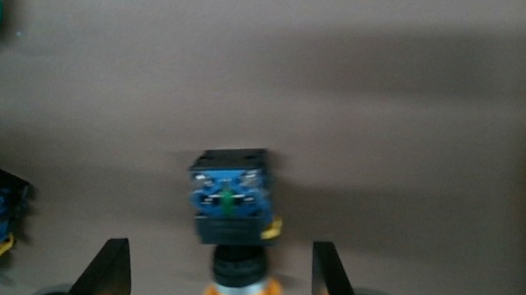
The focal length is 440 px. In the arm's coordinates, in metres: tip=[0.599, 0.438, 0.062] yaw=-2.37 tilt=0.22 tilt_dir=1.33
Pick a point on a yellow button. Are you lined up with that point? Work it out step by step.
Yellow button: at (231, 220)
Going straight down, the gripper lands at: (240, 218)
Gap right in the image ≈ -0.004 m
Gap up in the image ≈ -0.001 m
Image right, in the arm's axes = (cos(yaw), sin(yaw)) = (cos(-2.37), sin(-2.37)) = (-0.717, -0.697)
Image up, in the arm's axes = (-sin(yaw), cos(yaw)) = (0.697, -0.717)
Move = gap right × image right + gap up × image up = -0.004 × (-0.717, -0.697) + (-0.001) × (0.697, -0.717) = (0.002, 0.004) m
Goal = tip + move = (0.599, 0.438) + (0.002, 0.004) = (0.601, 0.442) m
Length of the move = √(0.002² + 0.004²) = 0.004 m
Lined up (within 0.02 m)? 0.004 < 0.02, so yes
